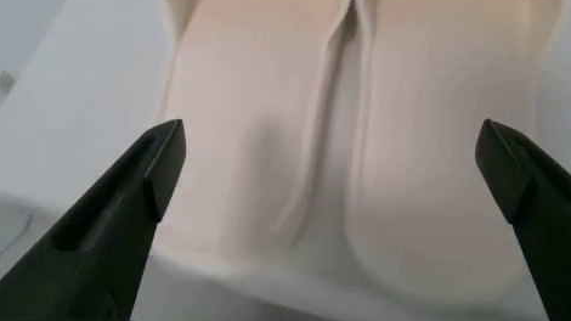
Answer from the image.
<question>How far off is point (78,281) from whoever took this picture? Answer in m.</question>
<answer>Roughly 0.071 meters.</answer>
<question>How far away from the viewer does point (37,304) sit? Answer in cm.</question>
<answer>Roughly 6.7 centimeters from the viewpoint.</answer>
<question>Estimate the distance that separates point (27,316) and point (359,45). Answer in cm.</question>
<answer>20.9 centimeters or so.</answer>
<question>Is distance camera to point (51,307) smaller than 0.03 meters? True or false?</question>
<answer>False</answer>
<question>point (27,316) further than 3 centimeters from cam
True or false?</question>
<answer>True</answer>
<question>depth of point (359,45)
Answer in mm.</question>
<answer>It's 232 millimeters away.</answer>
